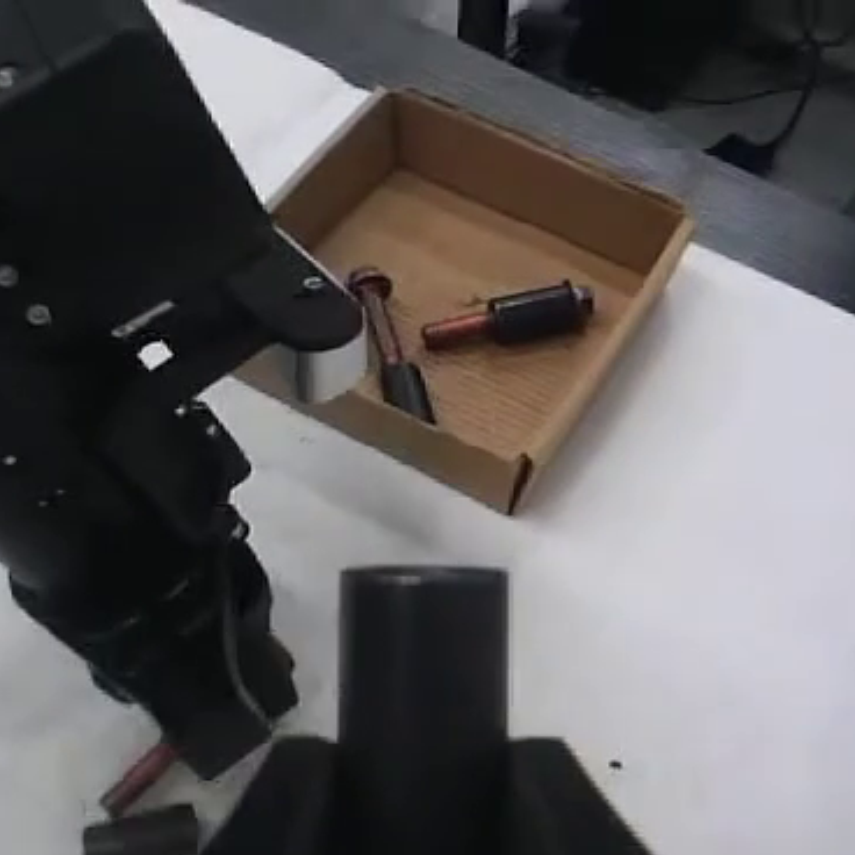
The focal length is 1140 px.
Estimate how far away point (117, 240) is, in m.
0.237
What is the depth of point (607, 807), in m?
0.101
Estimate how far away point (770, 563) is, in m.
0.437
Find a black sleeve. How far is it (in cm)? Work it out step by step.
Position in the image: (424, 674)
Endpoints: (337, 740), (507, 748)
Apparent span = sqrt((507 - 337)^2 + (748 - 740)^2) = 170 px
Real span: about 1.7 cm
Distance = focal length * real span / apparent span = 1140 * 1.7 / 170 = 11.4 cm
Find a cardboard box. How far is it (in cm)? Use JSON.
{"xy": [447, 233], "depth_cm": 52.1}
